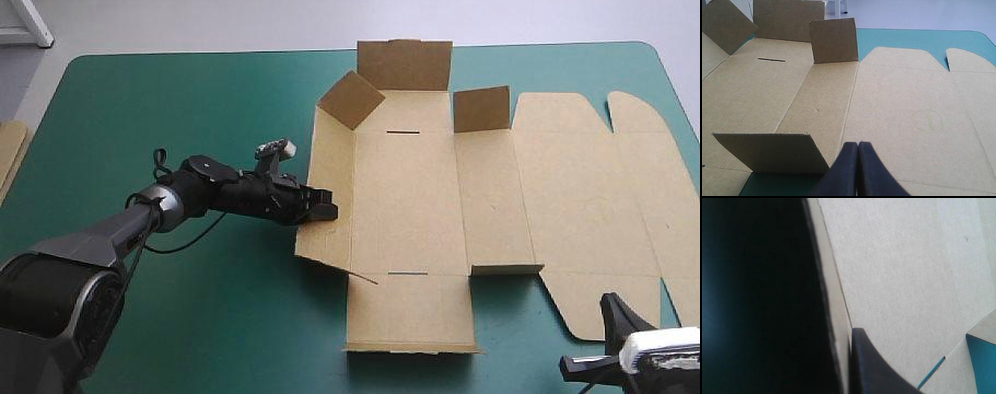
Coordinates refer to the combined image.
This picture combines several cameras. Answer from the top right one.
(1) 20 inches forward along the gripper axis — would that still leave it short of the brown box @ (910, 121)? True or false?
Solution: False.
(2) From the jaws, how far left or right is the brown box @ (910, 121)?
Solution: Right: 80 millimeters.
